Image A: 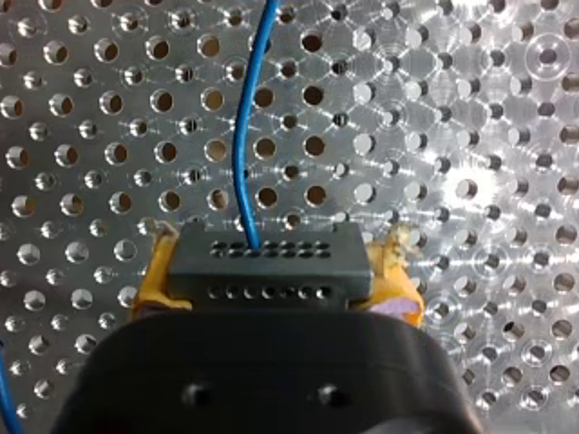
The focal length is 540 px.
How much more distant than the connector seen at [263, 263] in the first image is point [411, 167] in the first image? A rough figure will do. 11cm
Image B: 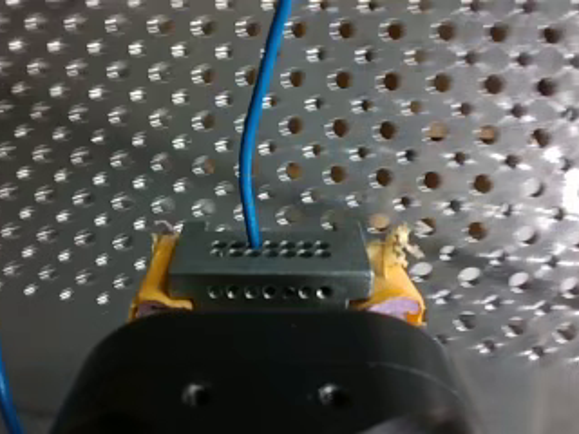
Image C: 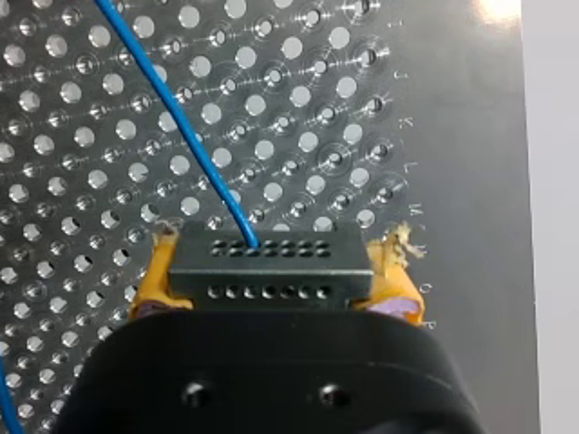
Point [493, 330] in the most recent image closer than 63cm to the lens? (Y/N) Y
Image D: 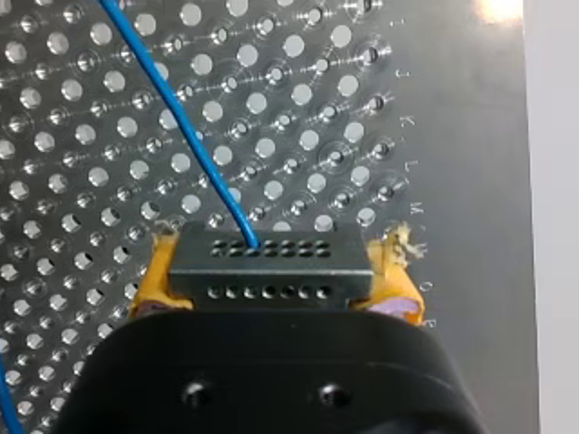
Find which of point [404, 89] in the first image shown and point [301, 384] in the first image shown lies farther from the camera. point [404, 89] in the first image shown
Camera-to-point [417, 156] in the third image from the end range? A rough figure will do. 23cm
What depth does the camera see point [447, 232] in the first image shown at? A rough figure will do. 23cm
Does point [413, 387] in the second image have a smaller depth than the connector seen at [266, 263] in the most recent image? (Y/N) Y
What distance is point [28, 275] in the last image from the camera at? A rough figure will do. 27cm
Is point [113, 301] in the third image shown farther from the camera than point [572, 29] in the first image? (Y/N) Y
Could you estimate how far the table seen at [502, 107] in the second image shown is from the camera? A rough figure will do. 22cm
